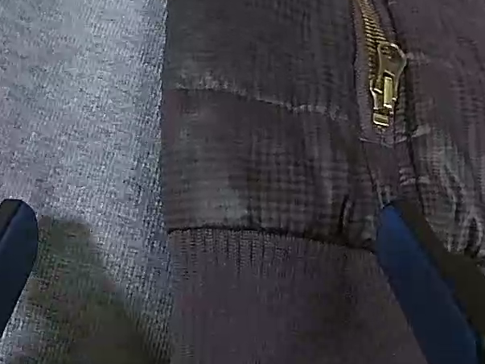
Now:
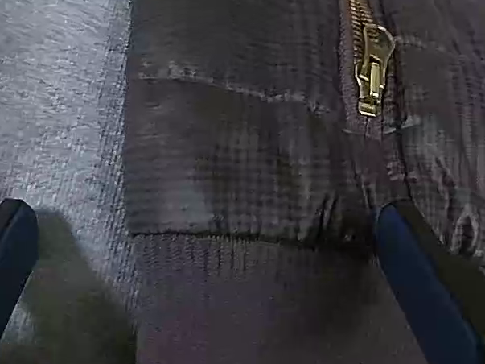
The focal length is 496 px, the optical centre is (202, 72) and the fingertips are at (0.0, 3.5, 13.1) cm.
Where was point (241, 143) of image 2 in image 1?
[270, 147]
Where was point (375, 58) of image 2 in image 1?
[388, 73]
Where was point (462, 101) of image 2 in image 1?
[468, 113]
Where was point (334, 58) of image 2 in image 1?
[351, 73]
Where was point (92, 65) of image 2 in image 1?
[128, 76]
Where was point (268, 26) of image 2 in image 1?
[291, 42]
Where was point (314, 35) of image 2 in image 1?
[332, 52]
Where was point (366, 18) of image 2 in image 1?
[379, 36]
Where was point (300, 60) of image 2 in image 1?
[320, 74]
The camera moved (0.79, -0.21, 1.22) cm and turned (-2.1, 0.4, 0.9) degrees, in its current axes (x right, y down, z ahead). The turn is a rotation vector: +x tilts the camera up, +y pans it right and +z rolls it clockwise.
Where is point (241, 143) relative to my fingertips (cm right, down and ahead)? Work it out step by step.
Match in image 1: (270, 147)
Lens distortion: small
With the camera's turn undone = (270, 147) rotated by (2.1, -0.4, -0.9) degrees = (267, 127)
Parallax in x = 267 - 241 = 26 px
Pixels from centre = 267 - 202 = 65 px
Depth = (focal length * move right - pixels from centre * move ahead) / parallax = (496 * 0.79 - 65 * 1.22) / 26 = (391.84 - 79.3) / 26 = 312.54 / 26 = 12.0 cm
Right of the camera = (x - centre x) * depth / focal length = (241 - 202) * 12.0 / 496 = 0.9 cm
Down from the camera = (y - centre y) * depth / focal length = (143 - 72) * 12.0 / 496 = 1.7 cm
Offset = (right, down, depth) - fingertips = (0.9, 1.7, 12.0) - (0.0, 3.5, 13.1) = (0.9, -1.8, -1.1) cm
If I closed now, would that point be between the fingertips? no
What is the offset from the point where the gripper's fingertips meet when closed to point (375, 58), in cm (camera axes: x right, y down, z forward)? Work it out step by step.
Match in image 1: (388, 73)
Lens distortion: small
With the camera's turn undone = (388, 73) rotated by (2.1, -0.4, -0.9) degrees = (384, 52)
Parallax in x = 384 - 375 = 9 px, too small to triangulate
Depth ≈ 14.5 cm
Right of the camera ≈ 5.3 cm
Down from the camera ≈ -0.4 cm
Offset = (right, down, depth) - fingertips = (5.3, -0.4, 14.5) - (0.0, 3.5, 13.1) = (5.3, -3.9, 1.4) cm
If I closed now, would that point be between the fingertips? no
